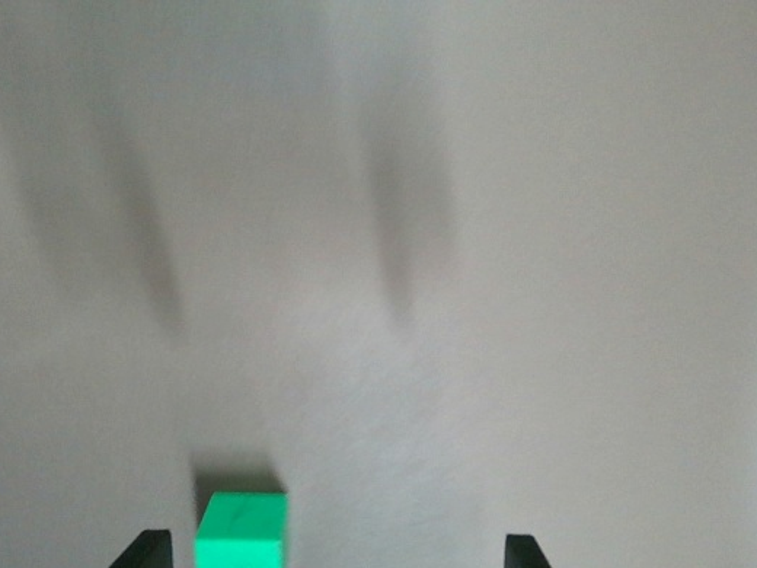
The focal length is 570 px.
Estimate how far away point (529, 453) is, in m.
0.275
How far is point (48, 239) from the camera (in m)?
0.223
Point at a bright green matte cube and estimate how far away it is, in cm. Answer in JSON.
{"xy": [240, 535], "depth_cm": 23.5}
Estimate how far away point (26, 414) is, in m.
0.246
